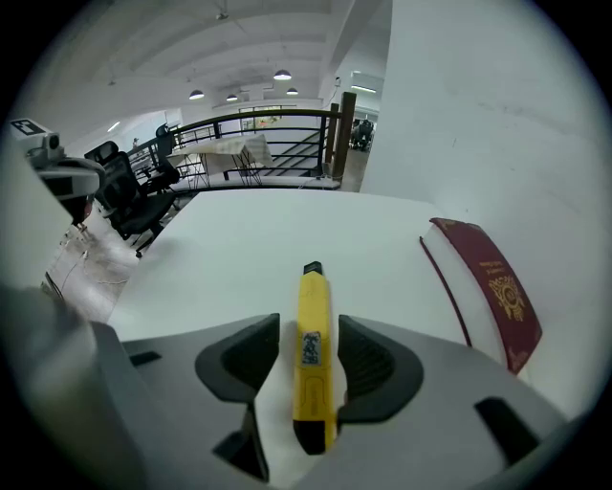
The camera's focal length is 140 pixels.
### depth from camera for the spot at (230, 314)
0.129 m

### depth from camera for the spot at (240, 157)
1.371 m

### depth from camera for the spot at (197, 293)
0.140 m

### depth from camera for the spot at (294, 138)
2.143 m

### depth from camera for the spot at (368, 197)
0.305 m

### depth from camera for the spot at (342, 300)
0.145 m

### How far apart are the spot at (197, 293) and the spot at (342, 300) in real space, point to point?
0.166 m

